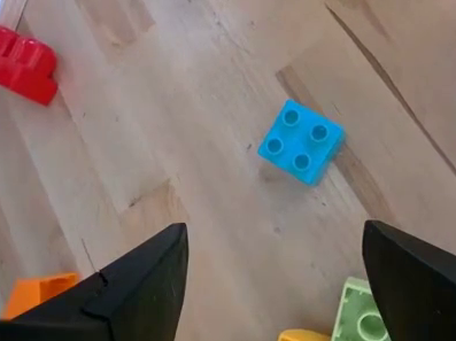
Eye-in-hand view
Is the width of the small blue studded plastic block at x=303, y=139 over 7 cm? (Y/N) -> N
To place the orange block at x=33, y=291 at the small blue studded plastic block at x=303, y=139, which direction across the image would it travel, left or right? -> right
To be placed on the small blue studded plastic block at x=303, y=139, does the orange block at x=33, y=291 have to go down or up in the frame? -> up
